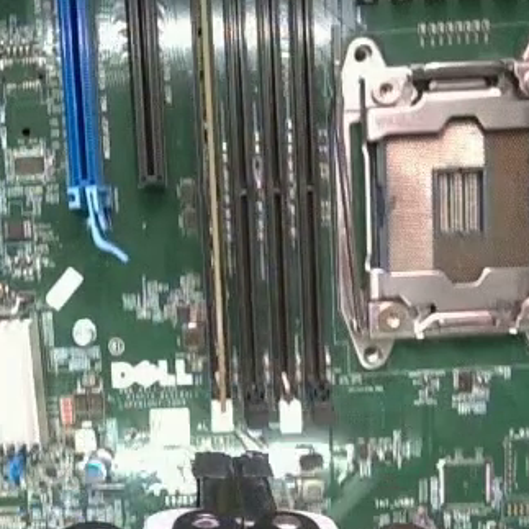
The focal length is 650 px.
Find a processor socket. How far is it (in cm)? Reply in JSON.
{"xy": [469, 235], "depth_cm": 20.2}
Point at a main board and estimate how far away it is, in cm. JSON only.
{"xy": [235, 164], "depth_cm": 20.3}
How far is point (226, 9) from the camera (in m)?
0.198
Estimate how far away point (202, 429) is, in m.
0.214
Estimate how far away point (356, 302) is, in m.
0.205
